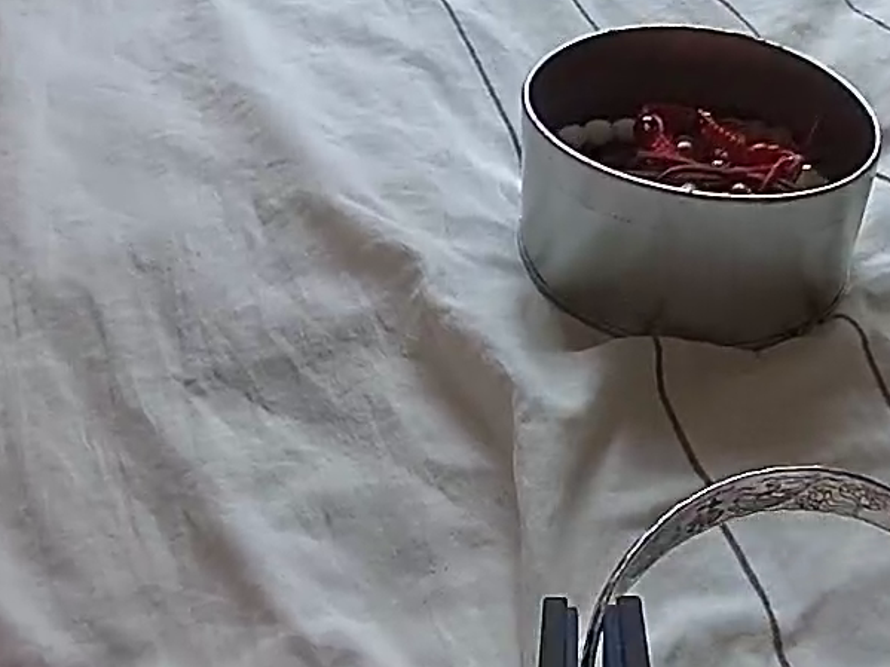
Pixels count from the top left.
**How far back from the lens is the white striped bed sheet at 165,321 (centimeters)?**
21.8 centimeters

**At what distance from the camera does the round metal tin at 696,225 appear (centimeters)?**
20.7 centimeters

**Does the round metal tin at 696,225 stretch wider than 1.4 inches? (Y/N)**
Y

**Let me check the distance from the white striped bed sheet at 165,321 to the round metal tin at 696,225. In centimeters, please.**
13.5 centimeters

